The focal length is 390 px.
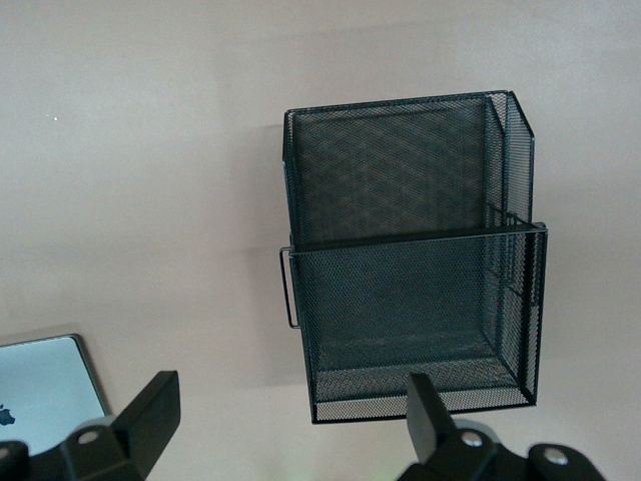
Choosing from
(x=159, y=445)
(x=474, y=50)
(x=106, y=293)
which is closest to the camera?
(x=159, y=445)

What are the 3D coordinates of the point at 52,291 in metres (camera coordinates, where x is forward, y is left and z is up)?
(0.547, 0.386, -0.070)

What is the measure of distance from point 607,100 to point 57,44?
676 mm

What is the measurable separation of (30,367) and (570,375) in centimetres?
81.0

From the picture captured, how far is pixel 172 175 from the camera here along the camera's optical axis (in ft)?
1.651

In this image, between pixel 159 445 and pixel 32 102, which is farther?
pixel 32 102

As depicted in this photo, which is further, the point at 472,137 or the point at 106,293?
the point at 106,293

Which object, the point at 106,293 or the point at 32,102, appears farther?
the point at 106,293

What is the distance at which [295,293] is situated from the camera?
39.1cm

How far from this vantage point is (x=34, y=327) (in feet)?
1.845

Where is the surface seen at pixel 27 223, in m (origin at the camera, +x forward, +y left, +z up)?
(0.521, 0.401, 0.025)

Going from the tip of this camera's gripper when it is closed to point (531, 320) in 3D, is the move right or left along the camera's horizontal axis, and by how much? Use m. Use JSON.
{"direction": "right", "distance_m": 0.231}

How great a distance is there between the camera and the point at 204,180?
1.656ft

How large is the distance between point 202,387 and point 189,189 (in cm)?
30.1

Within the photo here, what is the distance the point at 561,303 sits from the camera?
1.796 feet

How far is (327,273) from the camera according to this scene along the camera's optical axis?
1.376ft

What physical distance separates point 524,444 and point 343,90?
0.606m

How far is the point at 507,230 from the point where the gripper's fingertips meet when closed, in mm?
285

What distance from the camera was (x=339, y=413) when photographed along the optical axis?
434 mm

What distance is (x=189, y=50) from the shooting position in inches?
18.25

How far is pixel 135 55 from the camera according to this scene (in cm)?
46.6

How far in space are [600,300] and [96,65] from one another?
2.422 ft

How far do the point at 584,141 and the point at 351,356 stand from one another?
417mm

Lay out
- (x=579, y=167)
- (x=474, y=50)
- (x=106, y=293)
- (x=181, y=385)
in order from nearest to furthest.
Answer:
(x=474, y=50) → (x=579, y=167) → (x=106, y=293) → (x=181, y=385)

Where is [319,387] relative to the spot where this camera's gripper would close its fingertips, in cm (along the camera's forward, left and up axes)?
(29.9, -0.7, -11.4)

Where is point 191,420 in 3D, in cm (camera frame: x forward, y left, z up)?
(60.5, 20.6, -28.0)

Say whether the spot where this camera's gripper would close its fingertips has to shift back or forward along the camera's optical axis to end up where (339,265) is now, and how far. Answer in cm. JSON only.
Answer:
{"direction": "forward", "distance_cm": 25.3}
